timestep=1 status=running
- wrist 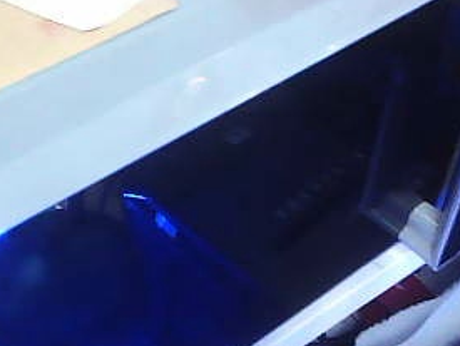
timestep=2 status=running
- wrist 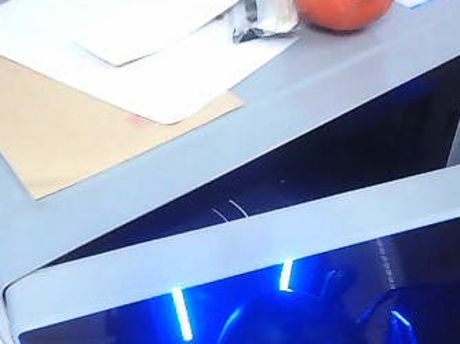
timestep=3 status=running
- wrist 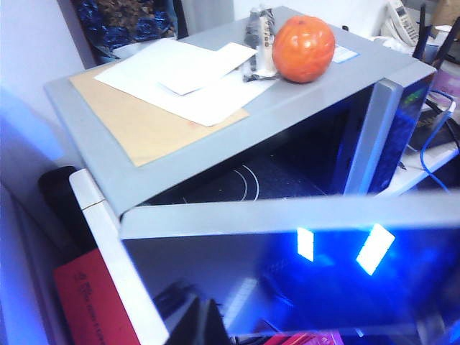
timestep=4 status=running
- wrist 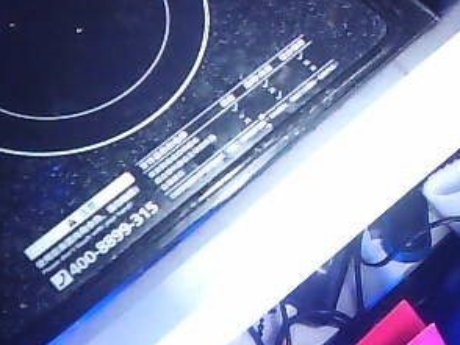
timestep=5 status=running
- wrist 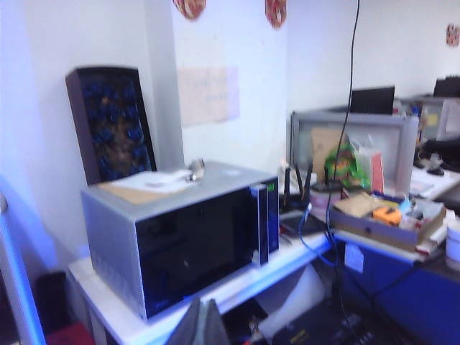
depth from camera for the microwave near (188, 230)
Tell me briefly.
Somewhere near 76.0 centimetres.
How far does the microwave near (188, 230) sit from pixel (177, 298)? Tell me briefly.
roughly 16.6 centimetres
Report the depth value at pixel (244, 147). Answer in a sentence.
It's roughly 144.2 centimetres from the lens.
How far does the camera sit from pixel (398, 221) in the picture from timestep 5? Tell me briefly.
Close to 106.0 centimetres.
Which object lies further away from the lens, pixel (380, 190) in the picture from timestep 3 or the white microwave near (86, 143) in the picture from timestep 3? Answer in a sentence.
Pixel (380, 190) in the picture from timestep 3 is more distant.
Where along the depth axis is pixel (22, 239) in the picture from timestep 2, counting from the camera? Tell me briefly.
31.2 centimetres, roughly.
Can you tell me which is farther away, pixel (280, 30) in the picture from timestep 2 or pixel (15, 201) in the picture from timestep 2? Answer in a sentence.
Pixel (280, 30) in the picture from timestep 2 is more distant.
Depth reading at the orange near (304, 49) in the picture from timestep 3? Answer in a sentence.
The camera is 39.4 centimetres from the orange near (304, 49) in the picture from timestep 3.
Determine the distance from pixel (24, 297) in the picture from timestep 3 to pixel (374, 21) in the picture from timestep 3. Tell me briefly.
Around 114.0 centimetres.
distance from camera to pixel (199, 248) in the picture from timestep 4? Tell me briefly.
36.1 centimetres, roughly.
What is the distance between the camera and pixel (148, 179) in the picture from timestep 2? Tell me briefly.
Estimated at 34.4 centimetres.
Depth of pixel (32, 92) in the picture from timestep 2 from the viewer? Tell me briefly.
Maybe 40.6 centimetres.
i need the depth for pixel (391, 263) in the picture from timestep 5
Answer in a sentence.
I'd estimate 99.2 centimetres.
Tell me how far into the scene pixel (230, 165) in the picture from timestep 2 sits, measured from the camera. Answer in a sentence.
It's 35.2 centimetres away.
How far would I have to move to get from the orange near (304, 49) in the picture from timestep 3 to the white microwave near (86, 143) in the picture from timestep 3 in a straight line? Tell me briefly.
Looks like 27.5 centimetres.
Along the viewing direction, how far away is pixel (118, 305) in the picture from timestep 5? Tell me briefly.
Somewhere near 82.9 centimetres.
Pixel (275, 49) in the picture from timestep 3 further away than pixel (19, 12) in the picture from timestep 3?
no
